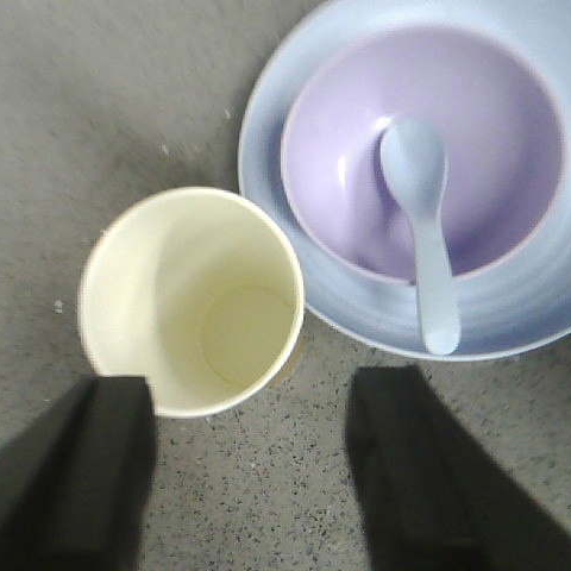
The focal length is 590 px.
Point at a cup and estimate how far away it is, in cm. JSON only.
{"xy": [192, 288], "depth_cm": 29.9}
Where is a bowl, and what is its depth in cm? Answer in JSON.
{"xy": [450, 76], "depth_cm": 31.3}
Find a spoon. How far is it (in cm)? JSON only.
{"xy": [413, 155], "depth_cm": 33.6}
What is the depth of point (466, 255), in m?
0.295
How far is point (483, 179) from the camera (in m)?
0.319
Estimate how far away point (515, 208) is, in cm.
29.4
